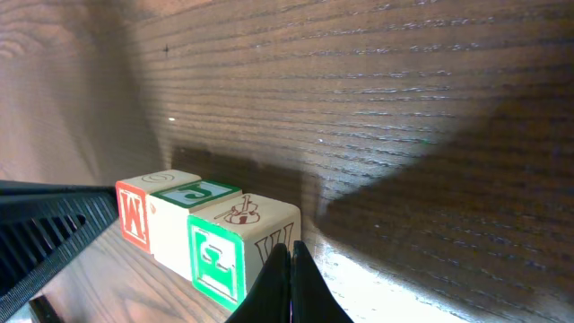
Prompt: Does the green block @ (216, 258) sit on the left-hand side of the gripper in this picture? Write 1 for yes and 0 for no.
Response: 1

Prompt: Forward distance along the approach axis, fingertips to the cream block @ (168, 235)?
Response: 0.019 metres

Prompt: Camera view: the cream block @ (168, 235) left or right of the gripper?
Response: Left

